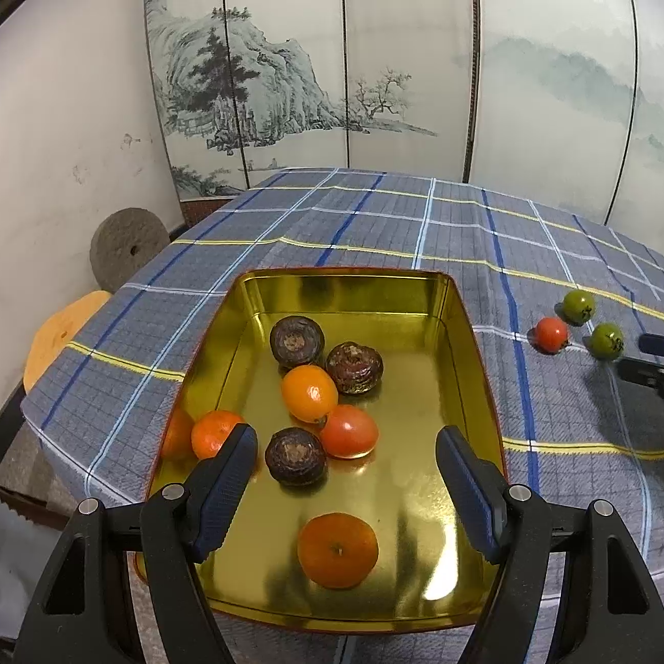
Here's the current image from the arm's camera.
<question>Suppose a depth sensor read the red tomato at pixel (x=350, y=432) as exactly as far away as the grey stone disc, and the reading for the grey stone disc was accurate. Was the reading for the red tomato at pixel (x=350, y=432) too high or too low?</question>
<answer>too high</answer>
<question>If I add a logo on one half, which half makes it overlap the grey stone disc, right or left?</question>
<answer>left</answer>
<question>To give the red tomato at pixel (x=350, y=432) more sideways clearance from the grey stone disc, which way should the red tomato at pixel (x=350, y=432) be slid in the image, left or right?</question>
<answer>right</answer>
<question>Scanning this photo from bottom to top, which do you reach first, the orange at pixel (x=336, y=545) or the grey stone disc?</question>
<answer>the orange</answer>
